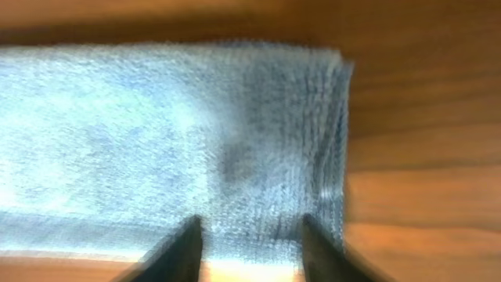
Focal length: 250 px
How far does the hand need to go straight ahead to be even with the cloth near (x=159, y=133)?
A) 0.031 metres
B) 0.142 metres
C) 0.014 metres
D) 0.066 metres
A
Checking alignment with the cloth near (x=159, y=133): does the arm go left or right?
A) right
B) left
B
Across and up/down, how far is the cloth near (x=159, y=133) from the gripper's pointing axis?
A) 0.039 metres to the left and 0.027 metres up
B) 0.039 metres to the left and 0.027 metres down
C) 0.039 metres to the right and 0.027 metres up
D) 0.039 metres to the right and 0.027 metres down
A
